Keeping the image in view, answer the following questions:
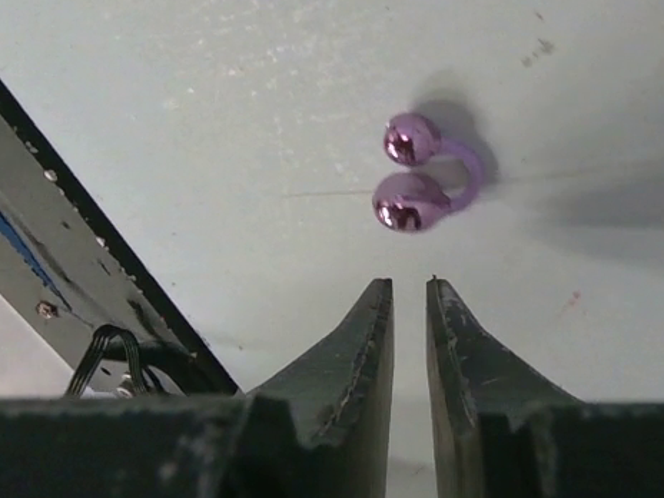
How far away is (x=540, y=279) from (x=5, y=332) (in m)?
0.345

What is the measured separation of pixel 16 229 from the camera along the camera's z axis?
11.37 inches

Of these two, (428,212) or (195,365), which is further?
(195,365)

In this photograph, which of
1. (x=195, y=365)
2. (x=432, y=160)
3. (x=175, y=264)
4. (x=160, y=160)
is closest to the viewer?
(x=432, y=160)

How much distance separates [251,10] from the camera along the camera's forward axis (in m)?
0.149

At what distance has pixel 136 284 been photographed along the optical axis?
0.897 ft

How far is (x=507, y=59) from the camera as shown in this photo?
0.124 meters

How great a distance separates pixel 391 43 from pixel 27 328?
1.020 ft

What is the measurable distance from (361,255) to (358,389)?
0.109 meters

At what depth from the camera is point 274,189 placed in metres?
0.190

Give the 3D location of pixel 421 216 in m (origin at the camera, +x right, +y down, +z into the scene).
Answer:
(0.022, -0.008, 0.151)

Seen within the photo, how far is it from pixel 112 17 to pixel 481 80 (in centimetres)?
10.6

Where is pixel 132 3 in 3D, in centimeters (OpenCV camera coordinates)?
(-5.2, -6.5, 16.7)

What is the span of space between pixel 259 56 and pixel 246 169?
0.135ft

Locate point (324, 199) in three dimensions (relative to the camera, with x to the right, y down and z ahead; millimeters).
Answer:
(-2, -15, 182)

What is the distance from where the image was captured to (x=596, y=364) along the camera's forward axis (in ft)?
0.565

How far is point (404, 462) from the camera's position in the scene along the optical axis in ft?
0.893

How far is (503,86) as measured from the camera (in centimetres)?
12.8

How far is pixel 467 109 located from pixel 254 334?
0.494ft

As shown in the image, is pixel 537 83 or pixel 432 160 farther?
pixel 432 160

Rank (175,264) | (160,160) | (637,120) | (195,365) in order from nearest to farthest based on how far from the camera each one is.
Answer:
1. (637,120)
2. (160,160)
3. (175,264)
4. (195,365)

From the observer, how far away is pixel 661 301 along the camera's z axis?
14.5cm

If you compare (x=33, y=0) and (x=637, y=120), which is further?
(x=33, y=0)
